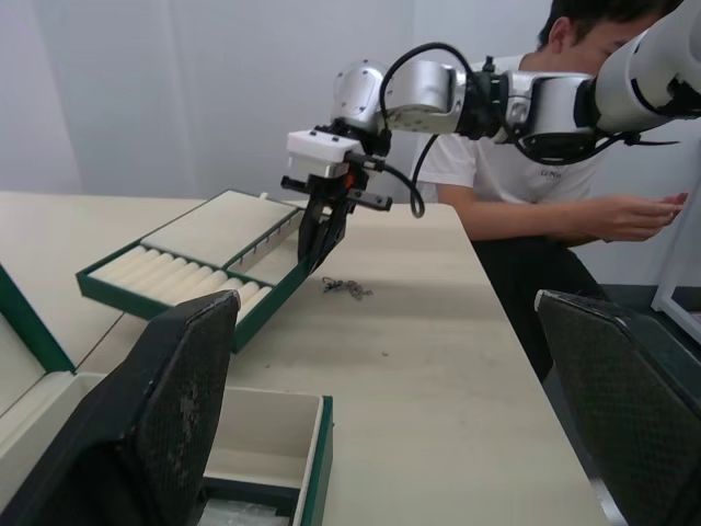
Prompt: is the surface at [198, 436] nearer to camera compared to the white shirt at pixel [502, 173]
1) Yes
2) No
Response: 1) Yes

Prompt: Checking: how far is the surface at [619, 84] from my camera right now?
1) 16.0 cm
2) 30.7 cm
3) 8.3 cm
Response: 2) 30.7 cm

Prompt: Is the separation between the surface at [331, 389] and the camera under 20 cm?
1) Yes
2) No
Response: 2) No

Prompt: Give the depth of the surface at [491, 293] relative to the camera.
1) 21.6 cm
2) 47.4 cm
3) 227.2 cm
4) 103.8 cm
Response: 2) 47.4 cm

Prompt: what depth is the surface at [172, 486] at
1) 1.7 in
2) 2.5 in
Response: 2) 2.5 in

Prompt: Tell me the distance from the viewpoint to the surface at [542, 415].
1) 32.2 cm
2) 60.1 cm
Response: 1) 32.2 cm

